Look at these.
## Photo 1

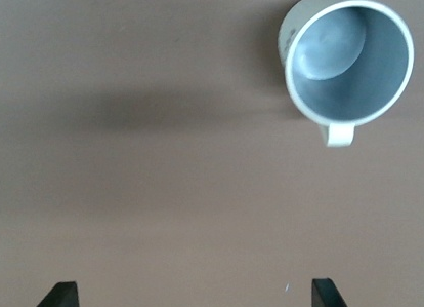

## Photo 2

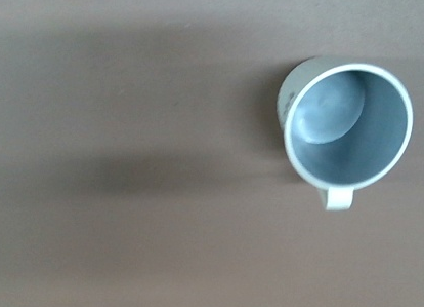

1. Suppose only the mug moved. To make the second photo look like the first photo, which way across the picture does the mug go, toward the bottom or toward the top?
Toward the top
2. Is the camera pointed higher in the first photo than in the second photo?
No
